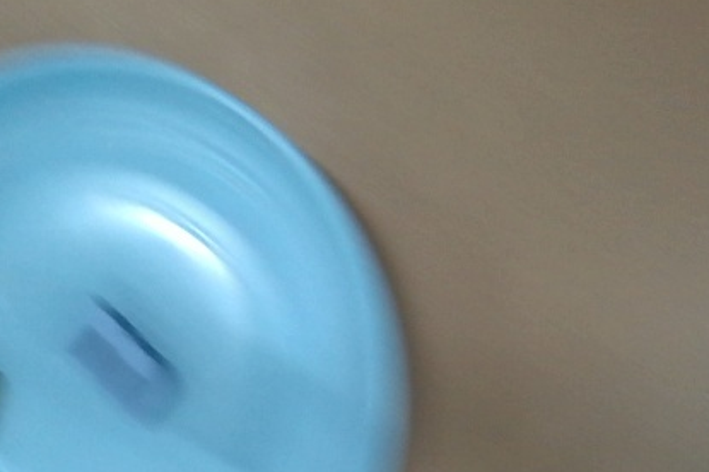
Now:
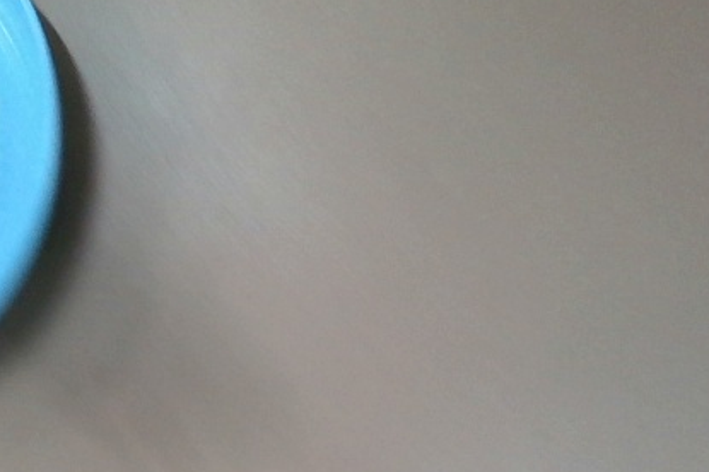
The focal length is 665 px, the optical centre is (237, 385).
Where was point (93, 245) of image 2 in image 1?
[432, 382]
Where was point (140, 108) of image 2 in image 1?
[436, 198]
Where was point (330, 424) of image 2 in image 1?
out of view
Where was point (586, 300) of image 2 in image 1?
out of view
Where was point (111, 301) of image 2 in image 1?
[478, 440]
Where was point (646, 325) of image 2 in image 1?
out of view
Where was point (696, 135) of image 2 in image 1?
out of view
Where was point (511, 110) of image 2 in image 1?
out of view
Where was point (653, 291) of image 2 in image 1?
out of view
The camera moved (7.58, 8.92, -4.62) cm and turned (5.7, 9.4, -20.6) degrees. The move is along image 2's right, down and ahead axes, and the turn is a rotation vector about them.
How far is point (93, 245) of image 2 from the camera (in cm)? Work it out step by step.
Same point in image 1: (432, 382)
Lens distortion: small
Without the rotation = (432, 382) rotated by (-5.7, -9.4, 20.6) degrees = (299, 494)
Parallax in y = 494 − 245 = 249 px
Pixels from centre = 494 − 385 = 109 px
Depth = (focal length × move down − pixels from centre × move ahead) / parallax = (665 × 8.92 − 109 × (-4.62)) / 249 = (5931.8 − (-503.58)) / 249 = 6435.38 / 249 = 25.8 cm
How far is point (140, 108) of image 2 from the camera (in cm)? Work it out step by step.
Same point in image 1: (436, 198)
Lens distortion: small
Without the rotation = (436, 198) rotated by (-5.7, -9.4, 20.6) degrees = (359, 330)
Parallax in y = 330 − 108 = 222 px
Pixels from centre = 330 − 385 = -55 px
Depth = (focal length × move down − pixels from centre × move ahead) / parallax = (665 × 8.92 − (-55) × (-4.62)) / 222 = (5931.8 − 254.1) / 222 = 5677.7 / 222 = 25.6 cm
